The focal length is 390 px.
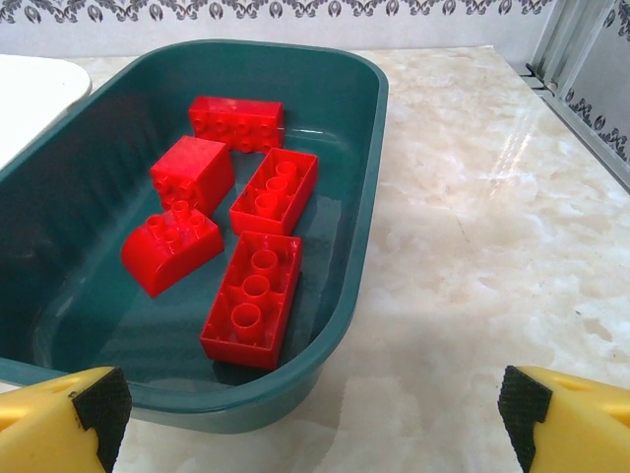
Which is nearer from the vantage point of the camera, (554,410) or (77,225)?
(554,410)

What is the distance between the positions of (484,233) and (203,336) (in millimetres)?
176

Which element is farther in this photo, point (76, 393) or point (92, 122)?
point (92, 122)

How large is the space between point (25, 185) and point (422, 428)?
0.21 m

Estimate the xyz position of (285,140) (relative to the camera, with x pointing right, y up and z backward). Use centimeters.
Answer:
(-2.2, 7.6, -29.5)

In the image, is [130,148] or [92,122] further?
[130,148]

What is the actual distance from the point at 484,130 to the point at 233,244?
0.751 feet

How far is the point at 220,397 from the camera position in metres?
0.10

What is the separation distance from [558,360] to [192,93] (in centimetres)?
28.1

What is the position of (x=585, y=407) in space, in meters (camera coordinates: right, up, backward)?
(0.049, -0.030, -0.069)

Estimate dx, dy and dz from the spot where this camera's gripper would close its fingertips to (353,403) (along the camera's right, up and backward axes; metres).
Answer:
(0.016, -0.036, -0.076)

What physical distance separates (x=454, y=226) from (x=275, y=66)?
166mm

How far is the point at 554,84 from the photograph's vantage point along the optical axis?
1.393ft

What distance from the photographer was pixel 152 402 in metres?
0.10

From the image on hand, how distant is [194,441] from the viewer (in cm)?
15.8

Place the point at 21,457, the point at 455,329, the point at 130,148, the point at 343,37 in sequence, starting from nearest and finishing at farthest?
the point at 21,457
the point at 455,329
the point at 130,148
the point at 343,37

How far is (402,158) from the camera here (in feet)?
0.95

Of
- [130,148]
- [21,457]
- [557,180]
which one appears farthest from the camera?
[557,180]

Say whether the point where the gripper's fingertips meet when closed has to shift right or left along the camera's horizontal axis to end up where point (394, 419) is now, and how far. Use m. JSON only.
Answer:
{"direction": "right", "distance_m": 0.033}

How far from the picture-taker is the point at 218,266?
0.710 feet

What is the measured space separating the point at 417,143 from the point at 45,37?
15.33 inches

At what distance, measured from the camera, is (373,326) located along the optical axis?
195 millimetres

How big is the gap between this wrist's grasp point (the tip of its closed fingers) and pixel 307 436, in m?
0.08

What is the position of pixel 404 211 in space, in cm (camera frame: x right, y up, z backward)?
(5.8, 1.9, -25.1)

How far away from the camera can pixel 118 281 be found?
0.687 ft

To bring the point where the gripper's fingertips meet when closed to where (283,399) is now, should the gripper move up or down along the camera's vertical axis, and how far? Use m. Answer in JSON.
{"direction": "down", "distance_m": 0.019}

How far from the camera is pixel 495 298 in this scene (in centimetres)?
20.7
